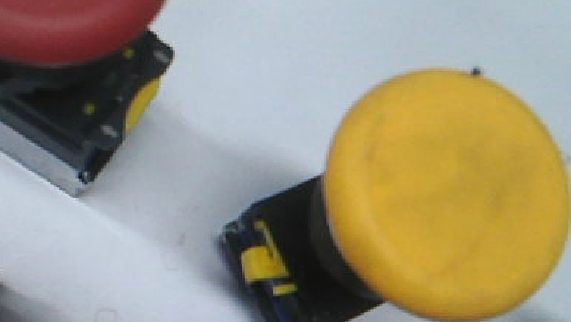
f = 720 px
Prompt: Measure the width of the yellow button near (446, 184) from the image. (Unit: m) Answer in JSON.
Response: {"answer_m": 0.037}

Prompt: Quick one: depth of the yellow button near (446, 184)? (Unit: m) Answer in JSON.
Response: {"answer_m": 0.104}

